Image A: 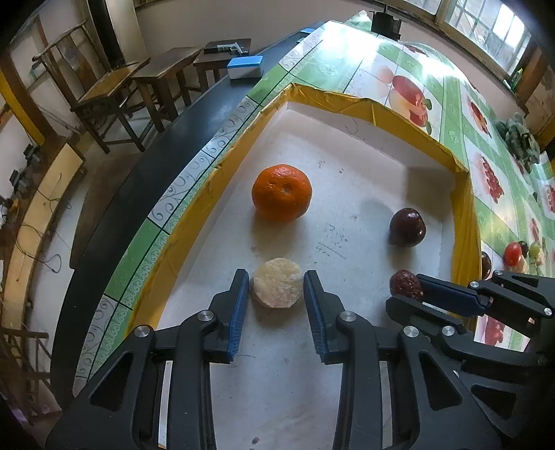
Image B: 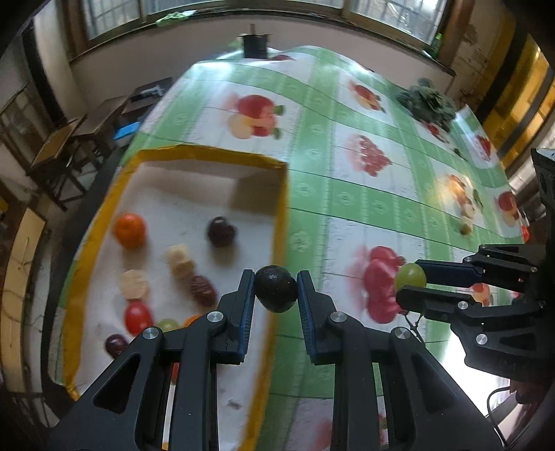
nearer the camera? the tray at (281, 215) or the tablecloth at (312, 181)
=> The tray is nearer.
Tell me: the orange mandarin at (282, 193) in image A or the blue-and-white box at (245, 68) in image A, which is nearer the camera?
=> The orange mandarin.
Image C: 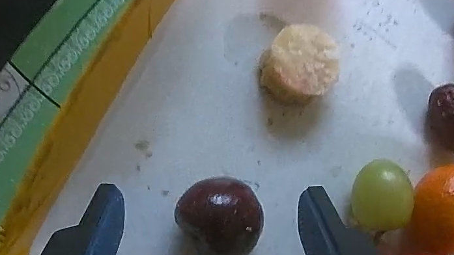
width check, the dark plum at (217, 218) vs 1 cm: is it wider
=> yes
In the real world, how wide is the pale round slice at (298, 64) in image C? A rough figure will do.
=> It measures about 3 cm.
